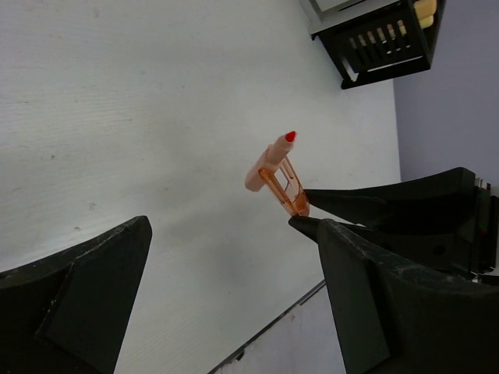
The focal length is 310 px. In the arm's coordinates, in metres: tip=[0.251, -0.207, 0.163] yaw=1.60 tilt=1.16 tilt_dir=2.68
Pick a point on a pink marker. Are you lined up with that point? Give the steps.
Pink marker: pixel (273, 161)
Going straight down, the gripper lands at: (110, 217)
Gap right in the picture ≈ 0.052 m
Gap up in the picture ≈ 0.038 m
Picture right, in the arm's axes = (cos(yaw), sin(yaw)) = (cos(1.60), sin(1.60)) = (-0.029, 1.000)
Picture up, in the arm's axes = (-sin(yaw), cos(yaw)) = (-1.000, -0.029)
Move = gap right × picture right + gap up × picture up = 0.052 × (-0.029, 1.000) + 0.038 × (-1.000, -0.029) = (-0.040, 0.051) m
New position = tip + move = (0.251, -0.207) + (-0.040, 0.051) = (0.211, -0.156) m
Length of the move = √((-0.040)² + 0.051²) = 0.065 m
Lined up (within 0.02 m)? 0.065 ≥ 0.02, so no
